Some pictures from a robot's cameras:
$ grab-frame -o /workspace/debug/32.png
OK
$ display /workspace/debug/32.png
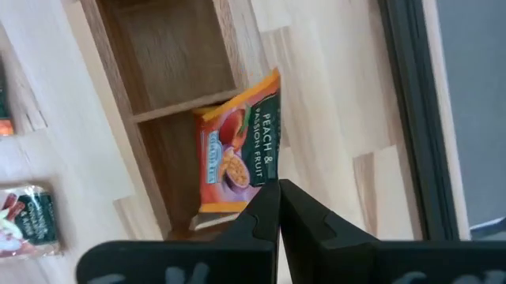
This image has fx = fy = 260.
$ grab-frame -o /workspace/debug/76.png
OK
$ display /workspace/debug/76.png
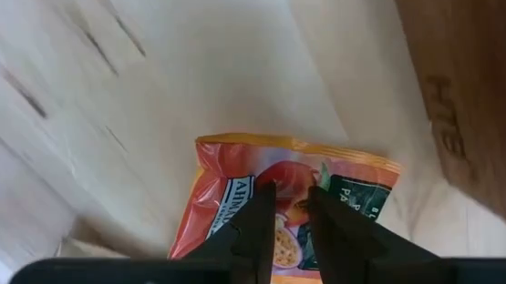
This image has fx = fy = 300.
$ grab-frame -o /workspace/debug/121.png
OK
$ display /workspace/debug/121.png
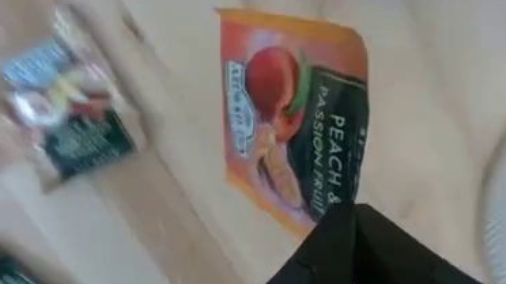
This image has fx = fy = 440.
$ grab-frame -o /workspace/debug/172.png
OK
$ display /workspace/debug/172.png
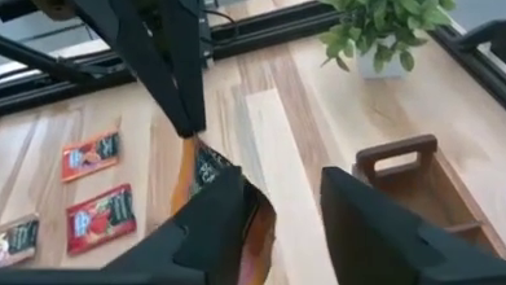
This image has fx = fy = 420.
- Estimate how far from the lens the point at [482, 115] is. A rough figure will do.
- 456 millimetres.
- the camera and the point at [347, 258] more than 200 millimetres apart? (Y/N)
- N.
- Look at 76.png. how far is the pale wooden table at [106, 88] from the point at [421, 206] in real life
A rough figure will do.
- 111 millimetres.
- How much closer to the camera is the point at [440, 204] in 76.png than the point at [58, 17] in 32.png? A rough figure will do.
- 76 millimetres.
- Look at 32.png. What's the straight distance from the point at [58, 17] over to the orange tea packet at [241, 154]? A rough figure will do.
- 170 millimetres.
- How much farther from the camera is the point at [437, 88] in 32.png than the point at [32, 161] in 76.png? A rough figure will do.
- 111 millimetres.
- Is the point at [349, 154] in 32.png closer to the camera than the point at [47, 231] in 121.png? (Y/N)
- Y.
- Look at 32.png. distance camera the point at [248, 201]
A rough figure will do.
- 134 millimetres.
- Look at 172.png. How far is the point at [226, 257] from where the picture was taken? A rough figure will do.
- 74 millimetres.
